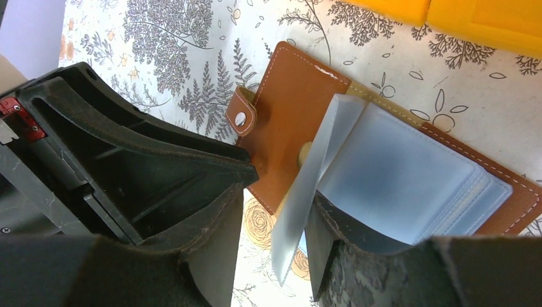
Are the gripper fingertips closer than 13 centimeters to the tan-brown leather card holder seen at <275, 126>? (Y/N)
Y

